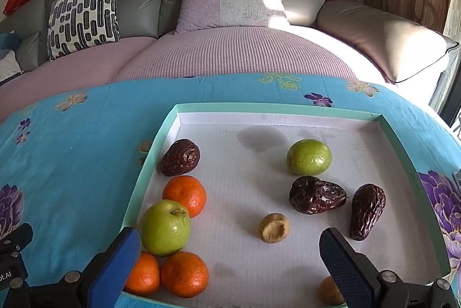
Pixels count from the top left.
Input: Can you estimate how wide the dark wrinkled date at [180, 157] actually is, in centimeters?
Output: 4.4cm
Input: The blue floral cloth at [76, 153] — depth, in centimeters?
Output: 27.7cm
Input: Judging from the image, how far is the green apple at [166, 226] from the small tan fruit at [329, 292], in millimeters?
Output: 132mm
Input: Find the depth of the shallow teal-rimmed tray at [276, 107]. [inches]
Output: 10.9in
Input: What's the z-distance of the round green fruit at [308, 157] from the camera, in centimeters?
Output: 20.8cm
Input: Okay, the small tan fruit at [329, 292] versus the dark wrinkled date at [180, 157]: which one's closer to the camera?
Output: the small tan fruit
